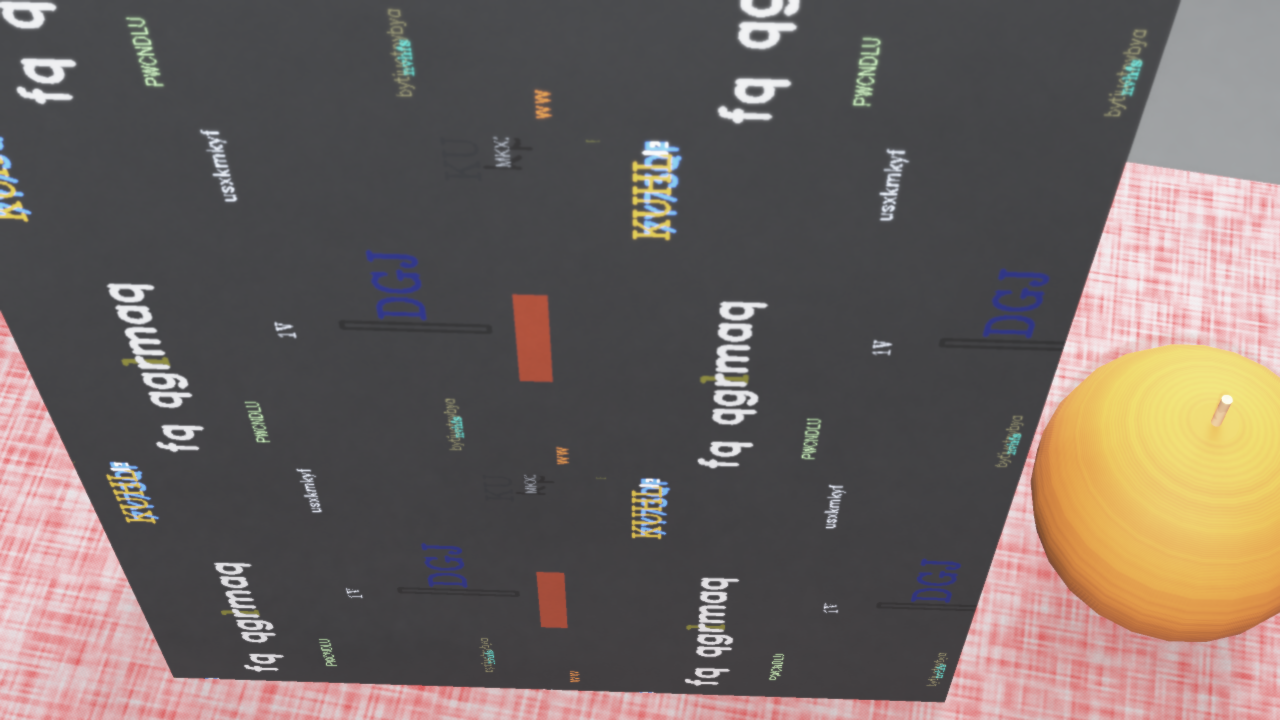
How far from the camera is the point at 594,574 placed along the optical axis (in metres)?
0.45

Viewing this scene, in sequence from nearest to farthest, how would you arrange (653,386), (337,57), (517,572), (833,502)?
(337,57), (653,386), (833,502), (517,572)

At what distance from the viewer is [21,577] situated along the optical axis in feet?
1.72

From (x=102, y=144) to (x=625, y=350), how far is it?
10.2 cm

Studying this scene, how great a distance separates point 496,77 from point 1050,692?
269 millimetres

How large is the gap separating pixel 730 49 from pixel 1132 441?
21.1 cm

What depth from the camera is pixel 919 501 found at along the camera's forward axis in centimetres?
41.8

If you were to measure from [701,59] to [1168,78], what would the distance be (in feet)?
4.21

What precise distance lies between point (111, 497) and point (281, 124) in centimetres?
13.9

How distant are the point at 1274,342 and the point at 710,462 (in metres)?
0.23

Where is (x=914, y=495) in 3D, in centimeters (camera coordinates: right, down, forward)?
(5.7, 2.8, 41.6)

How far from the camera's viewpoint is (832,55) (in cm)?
30.2

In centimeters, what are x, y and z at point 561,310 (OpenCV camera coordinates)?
(-1.4, -0.9, 36.2)

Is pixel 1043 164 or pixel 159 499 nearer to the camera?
pixel 1043 164

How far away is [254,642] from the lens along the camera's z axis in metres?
0.49

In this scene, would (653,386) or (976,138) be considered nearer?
(976,138)

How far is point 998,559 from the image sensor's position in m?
0.53

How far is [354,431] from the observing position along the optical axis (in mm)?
401

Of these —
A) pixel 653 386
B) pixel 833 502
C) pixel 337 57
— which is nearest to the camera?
pixel 337 57

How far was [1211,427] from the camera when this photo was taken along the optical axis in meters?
0.47

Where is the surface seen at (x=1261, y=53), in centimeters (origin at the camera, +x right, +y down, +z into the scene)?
(47.5, -23.4, 152.8)

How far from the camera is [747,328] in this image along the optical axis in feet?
1.20

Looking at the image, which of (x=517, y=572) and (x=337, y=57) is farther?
(x=517, y=572)
